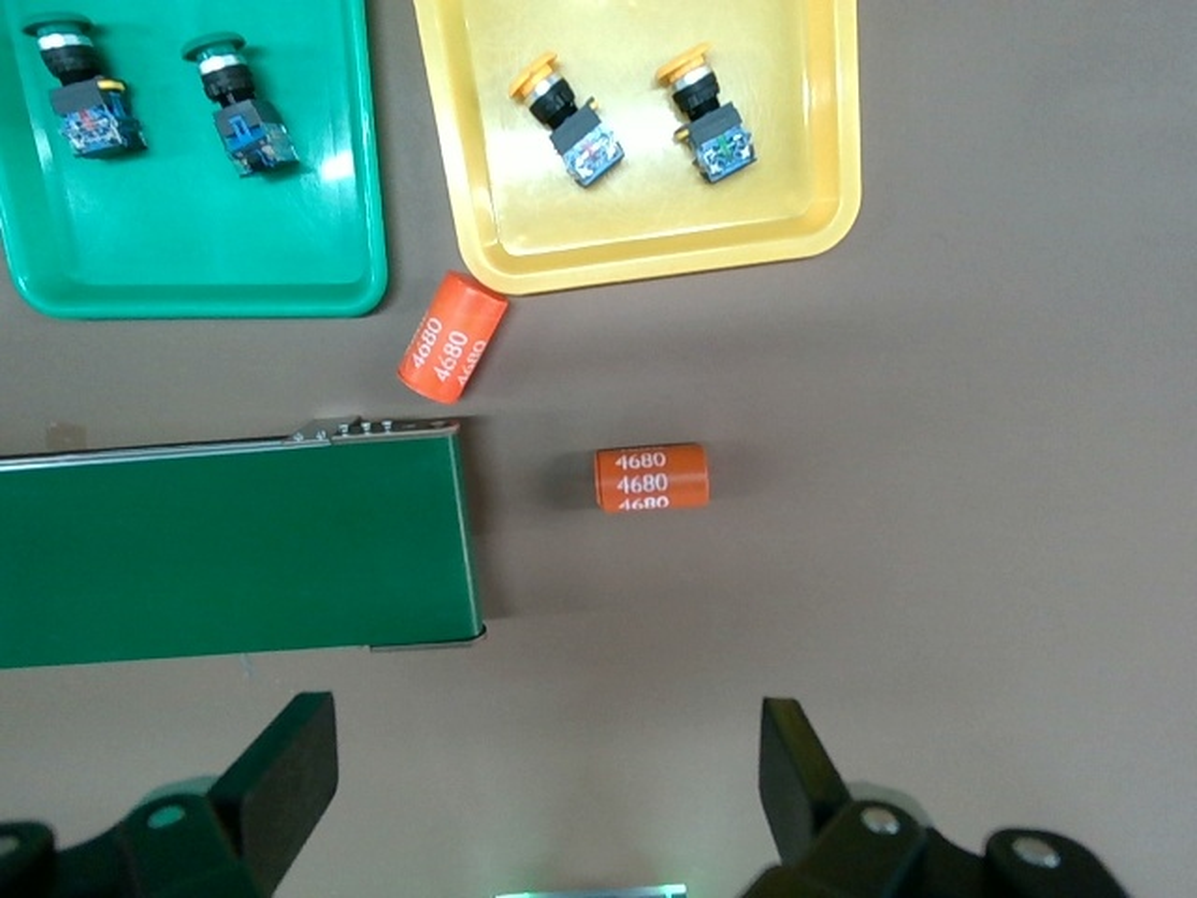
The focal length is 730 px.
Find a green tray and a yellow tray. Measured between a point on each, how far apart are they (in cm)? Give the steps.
Green tray: at (187, 246), depth ≈ 50.0 cm
Yellow tray: at (636, 206), depth ≈ 49.6 cm
Difference in the image plane ≈ 31.3 cm
Depth difference = 50.0 - 49.6 = 0.4 cm
Straight-line distance = sqrt(difference in the image plane^2 + depth difference^2) = sqrt(31.3^2 + 0.4^2) = 31.3 cm
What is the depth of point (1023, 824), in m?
0.648
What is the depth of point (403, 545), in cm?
49.2
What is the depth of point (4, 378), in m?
0.526
